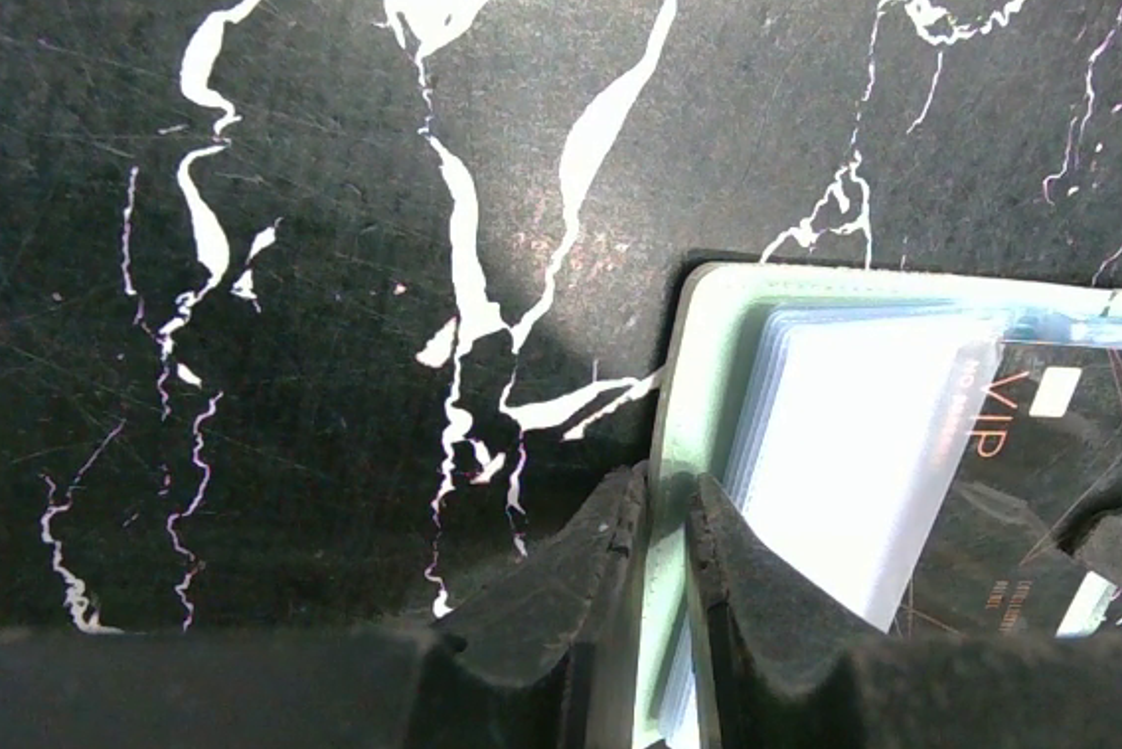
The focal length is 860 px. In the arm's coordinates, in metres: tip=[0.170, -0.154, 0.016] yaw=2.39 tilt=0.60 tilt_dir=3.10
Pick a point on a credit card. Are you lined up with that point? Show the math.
Credit card: pixel (1075, 421)
Spot straight below the gripper: (659, 486)
Offset right in the image ≈ 0.092 m
Offset up in the image ≈ -0.006 m, after correcting for the viewing angle (in raw pixels, the point is above the landing spot)
Image right, in the arm's axes = (cos(yaw), sin(yaw)) = (cos(2.39), sin(2.39)) = (-0.731, 0.683)
Image up, in the arm's axes = (-sin(yaw), cos(yaw)) = (-0.683, -0.731)
Move = offset right × image right + offset up × image up = 0.092 × (-0.731, 0.683) + (-0.006) × (-0.683, -0.731) = (-0.063, 0.067) m
Goal = tip + move = (0.170, -0.154) + (-0.063, 0.067) = (0.107, -0.087) m
Distance to move = √((-0.063)² + 0.067²) = 0.092 m
Lined up (within 0.02 m)? 0.092 ≥ 0.02, so no
